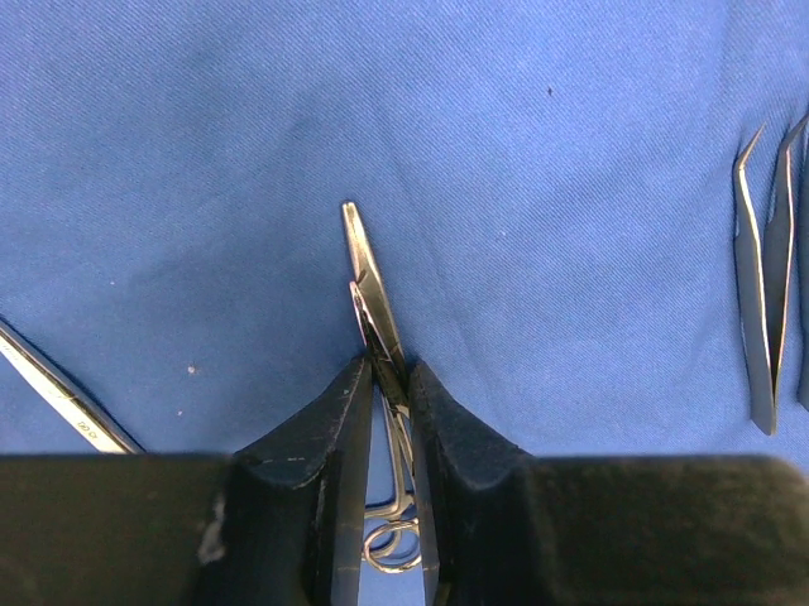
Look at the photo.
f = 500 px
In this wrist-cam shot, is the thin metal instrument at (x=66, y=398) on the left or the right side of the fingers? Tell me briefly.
Going by the photo, left.

